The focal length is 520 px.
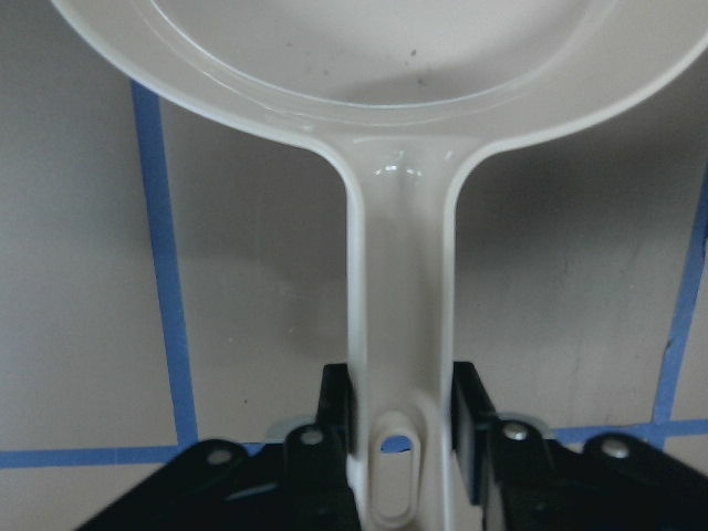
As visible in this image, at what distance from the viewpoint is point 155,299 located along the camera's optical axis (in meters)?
0.225

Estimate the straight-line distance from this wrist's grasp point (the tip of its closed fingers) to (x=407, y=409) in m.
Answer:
0.006

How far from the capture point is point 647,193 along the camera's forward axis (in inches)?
8.91

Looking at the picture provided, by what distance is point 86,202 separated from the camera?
0.210 meters

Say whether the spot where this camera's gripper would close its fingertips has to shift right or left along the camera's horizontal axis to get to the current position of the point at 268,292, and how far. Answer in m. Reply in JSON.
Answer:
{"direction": "left", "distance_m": 0.053}

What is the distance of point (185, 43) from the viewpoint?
184 mm

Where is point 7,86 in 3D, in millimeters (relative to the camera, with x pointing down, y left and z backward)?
(-67, 134, -194)

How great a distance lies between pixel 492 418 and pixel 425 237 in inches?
2.23

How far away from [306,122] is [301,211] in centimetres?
4.6

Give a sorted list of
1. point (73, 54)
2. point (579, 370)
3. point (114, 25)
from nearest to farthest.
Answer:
point (114, 25), point (73, 54), point (579, 370)

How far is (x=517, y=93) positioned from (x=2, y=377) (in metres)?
0.253

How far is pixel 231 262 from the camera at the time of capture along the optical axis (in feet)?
0.729

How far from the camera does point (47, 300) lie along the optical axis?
0.221m

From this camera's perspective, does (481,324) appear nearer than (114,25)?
No

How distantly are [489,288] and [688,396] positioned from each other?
125mm

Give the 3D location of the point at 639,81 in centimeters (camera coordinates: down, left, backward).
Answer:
(-5.4, -8.2, -15.3)

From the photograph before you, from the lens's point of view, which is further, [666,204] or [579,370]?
[579,370]

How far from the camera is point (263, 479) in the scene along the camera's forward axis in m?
0.102

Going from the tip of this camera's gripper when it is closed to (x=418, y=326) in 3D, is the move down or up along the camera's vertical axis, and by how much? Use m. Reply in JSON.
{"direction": "up", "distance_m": 0.020}

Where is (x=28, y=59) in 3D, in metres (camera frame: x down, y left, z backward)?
(-0.077, 0.125, -0.192)

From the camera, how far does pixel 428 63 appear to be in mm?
198

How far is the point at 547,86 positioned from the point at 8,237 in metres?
0.224

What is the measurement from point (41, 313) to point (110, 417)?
0.189 feet

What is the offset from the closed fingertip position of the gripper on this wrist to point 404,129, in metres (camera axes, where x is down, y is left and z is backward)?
(-0.084, -0.003, -0.016)

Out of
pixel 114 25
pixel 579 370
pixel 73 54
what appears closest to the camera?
pixel 114 25

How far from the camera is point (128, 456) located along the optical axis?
0.815ft
